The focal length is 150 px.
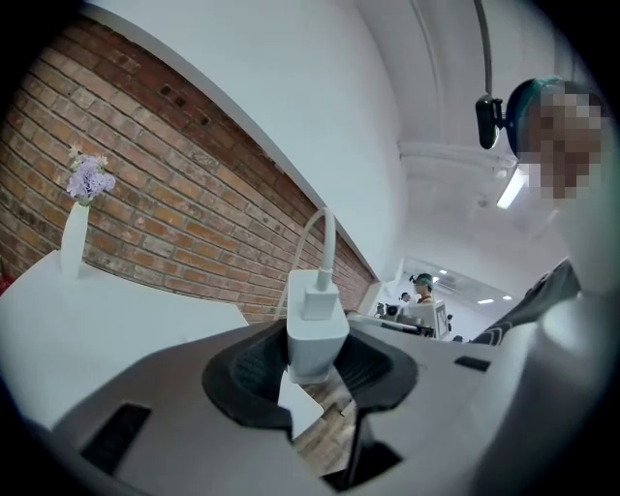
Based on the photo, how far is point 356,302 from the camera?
2.389 m

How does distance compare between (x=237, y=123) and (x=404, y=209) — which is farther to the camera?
(x=404, y=209)

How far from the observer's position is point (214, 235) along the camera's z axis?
1.753 feet

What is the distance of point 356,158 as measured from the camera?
2.798 ft

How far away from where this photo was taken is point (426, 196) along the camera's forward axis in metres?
2.152

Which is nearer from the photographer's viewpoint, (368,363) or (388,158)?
(368,363)

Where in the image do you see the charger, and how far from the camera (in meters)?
[316,334], 0.073 meters

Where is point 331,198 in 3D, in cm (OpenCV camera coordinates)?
(11.8, -27.8, 78.4)

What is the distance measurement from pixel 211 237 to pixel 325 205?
22.69 inches

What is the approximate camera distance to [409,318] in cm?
18.4

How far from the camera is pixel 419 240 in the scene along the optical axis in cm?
250.3

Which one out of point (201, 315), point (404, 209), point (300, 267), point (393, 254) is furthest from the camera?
point (393, 254)

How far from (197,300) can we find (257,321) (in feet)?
1.397

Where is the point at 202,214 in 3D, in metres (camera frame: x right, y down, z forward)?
(-0.408, -0.127, 0.477)

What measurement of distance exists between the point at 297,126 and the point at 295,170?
185 mm

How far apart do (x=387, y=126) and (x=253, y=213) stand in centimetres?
150.3

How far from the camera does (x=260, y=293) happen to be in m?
0.794

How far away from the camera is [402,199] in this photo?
6.871ft
